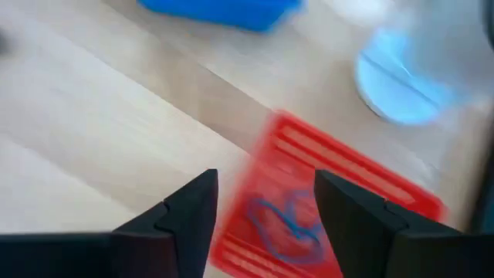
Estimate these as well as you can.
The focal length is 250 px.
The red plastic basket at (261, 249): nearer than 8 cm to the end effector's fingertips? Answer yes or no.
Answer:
no
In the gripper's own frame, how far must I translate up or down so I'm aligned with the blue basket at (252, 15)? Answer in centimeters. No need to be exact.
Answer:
8 cm up
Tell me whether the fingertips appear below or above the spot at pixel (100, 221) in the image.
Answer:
above
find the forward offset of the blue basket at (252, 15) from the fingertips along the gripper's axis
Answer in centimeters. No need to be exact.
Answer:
roughly 15 cm
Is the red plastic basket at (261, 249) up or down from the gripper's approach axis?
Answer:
down
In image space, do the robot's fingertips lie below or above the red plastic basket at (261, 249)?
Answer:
above
